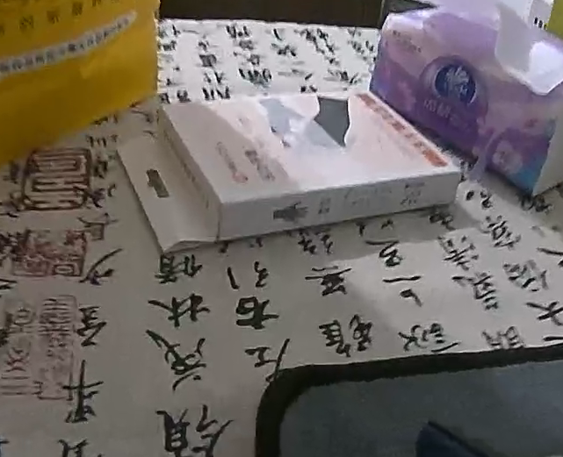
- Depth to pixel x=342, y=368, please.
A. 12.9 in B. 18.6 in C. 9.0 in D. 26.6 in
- C
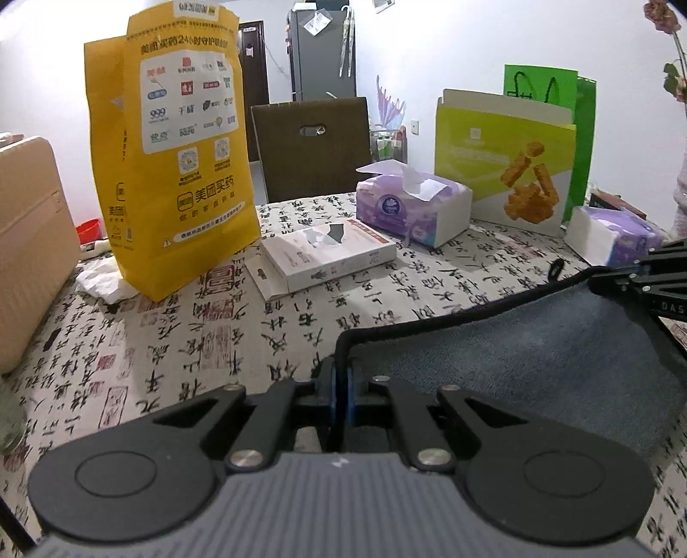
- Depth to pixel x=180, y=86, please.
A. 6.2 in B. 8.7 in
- B
